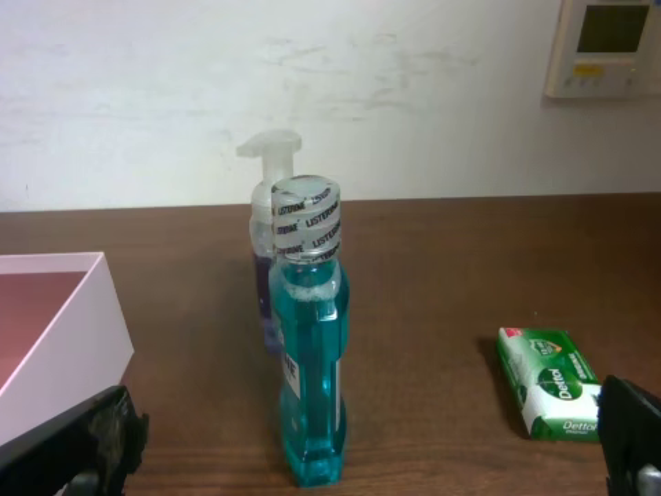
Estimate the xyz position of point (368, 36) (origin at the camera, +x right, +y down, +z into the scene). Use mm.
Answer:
(47, -258, 541)

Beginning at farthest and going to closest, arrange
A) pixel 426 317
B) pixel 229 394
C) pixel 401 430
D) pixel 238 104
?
pixel 238 104 → pixel 426 317 → pixel 229 394 → pixel 401 430

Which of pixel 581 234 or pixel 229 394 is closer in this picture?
pixel 229 394

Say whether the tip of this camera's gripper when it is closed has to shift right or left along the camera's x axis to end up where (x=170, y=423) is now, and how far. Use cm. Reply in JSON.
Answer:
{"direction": "left", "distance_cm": 11.1}

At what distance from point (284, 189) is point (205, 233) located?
382mm

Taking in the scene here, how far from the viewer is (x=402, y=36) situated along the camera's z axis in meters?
0.543

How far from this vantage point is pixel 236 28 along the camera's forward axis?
1.729 ft

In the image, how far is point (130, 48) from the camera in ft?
1.742

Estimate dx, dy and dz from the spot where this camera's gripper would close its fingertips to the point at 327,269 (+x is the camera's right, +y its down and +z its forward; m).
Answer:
(-0.005, -0.025, 0.113)

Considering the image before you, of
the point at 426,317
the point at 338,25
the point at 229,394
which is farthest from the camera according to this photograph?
the point at 338,25

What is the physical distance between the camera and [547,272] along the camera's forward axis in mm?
466

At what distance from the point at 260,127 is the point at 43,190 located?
0.305 m

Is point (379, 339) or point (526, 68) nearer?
point (379, 339)

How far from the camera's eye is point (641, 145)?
2.094 ft

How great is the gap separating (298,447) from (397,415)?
83mm

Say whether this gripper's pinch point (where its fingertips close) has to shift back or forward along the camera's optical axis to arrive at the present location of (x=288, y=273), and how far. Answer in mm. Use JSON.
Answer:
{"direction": "forward", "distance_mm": 113}

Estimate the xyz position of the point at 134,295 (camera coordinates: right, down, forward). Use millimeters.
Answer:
(-190, 46, 439)

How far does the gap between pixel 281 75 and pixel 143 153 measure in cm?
20.8

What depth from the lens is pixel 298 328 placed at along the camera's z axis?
207 mm

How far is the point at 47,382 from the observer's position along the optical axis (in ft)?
0.801

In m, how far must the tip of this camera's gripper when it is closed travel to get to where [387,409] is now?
0.231

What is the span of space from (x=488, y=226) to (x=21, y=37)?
0.596 meters

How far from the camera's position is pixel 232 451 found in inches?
11.16

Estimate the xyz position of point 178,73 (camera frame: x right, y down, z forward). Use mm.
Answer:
(-184, -212, 548)

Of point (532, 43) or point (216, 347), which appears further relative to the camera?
point (532, 43)

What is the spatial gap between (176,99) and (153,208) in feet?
0.501

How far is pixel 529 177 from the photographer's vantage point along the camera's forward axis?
0.648 m
